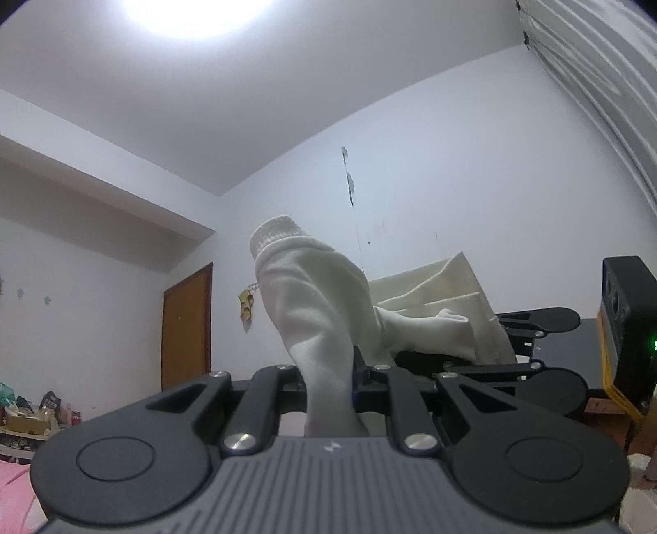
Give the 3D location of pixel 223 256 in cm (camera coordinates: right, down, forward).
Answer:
(-78.5, -17.5, 213.5)

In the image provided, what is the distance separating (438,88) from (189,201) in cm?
203.6

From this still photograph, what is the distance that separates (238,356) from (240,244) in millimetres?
774

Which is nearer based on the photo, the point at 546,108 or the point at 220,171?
the point at 546,108

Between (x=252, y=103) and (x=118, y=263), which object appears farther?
(x=118, y=263)

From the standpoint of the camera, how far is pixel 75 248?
203.3 centimetres

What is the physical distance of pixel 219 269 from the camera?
2.11m

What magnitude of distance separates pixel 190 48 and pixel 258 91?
0.54m

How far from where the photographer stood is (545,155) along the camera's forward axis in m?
1.05

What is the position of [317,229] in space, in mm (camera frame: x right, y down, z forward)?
(-73, -280, 1675)

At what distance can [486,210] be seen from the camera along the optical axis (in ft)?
3.84

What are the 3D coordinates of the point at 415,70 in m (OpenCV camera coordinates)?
(0.525, -1.300, 1.518)

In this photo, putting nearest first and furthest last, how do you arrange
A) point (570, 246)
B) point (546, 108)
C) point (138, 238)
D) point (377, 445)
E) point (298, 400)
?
1. point (377, 445)
2. point (298, 400)
3. point (570, 246)
4. point (546, 108)
5. point (138, 238)

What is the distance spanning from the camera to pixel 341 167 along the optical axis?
1.72 m

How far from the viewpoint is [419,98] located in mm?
1555

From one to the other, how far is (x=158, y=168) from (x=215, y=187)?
536mm

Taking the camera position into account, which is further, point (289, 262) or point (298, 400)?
point (289, 262)

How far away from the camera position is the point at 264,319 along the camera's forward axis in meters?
1.69

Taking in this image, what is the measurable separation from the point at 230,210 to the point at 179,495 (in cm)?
243.1

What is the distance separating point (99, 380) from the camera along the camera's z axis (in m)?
1.93

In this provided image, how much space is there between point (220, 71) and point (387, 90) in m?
1.06

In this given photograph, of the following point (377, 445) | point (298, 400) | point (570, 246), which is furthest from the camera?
point (570, 246)

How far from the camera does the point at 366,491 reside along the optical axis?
0.05 meters
